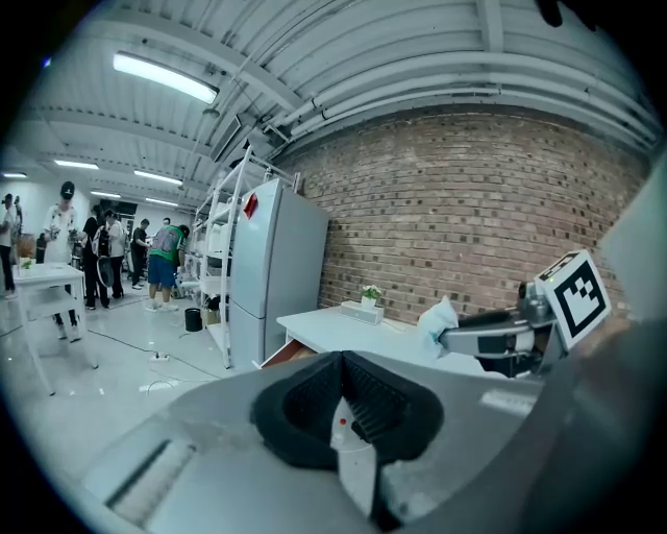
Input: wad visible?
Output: Yep
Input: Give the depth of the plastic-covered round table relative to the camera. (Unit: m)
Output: No plastic-covered round table visible
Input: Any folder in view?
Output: Nope
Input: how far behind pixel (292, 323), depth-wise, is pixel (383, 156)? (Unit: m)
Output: 0.336 m
